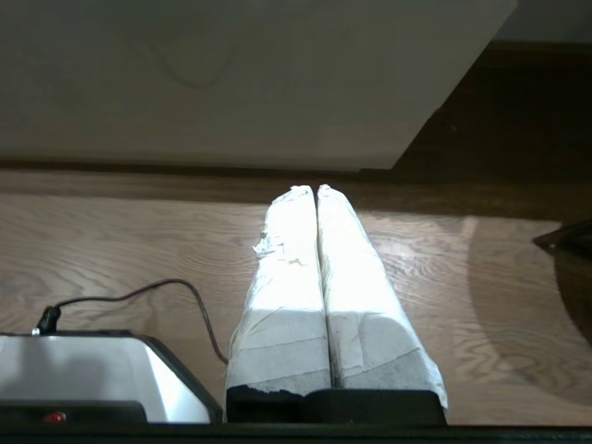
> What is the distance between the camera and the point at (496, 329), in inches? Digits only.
34.0
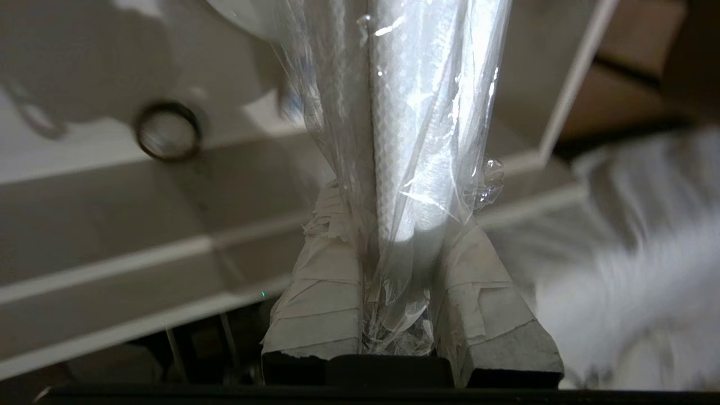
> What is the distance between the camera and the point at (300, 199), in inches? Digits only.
14.9
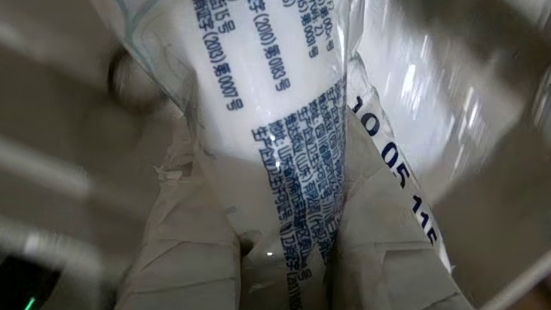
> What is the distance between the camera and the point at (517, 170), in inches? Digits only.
22.5
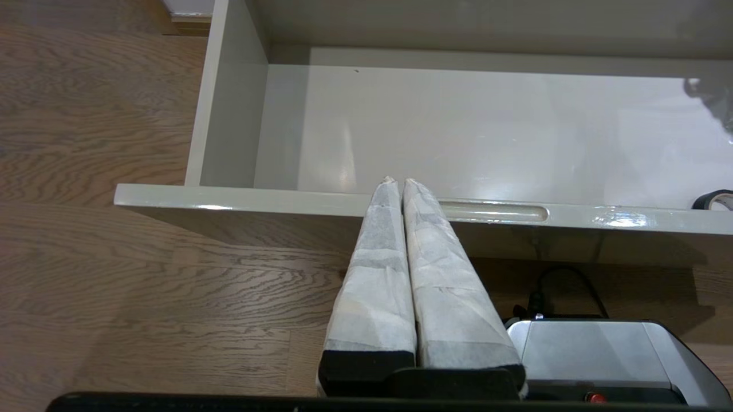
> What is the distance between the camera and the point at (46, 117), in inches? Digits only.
39.7
